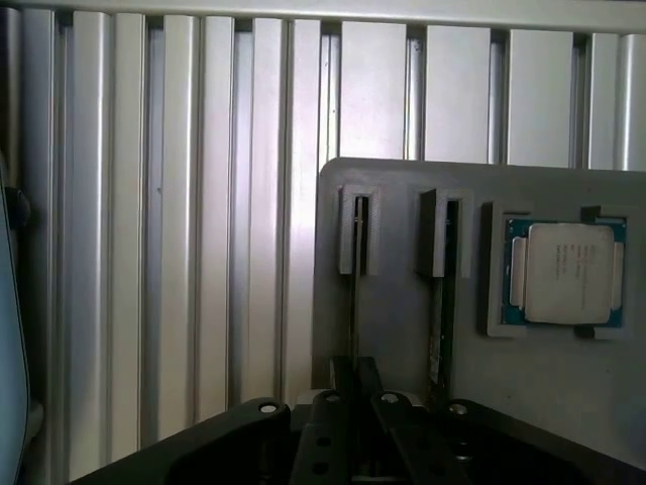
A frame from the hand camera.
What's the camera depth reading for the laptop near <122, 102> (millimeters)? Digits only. not visible
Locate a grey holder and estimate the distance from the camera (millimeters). <394, 333>, 175 millimeters
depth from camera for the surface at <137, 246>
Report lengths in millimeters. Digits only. 178
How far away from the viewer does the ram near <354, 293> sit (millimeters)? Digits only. 166
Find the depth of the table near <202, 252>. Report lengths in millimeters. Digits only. 180
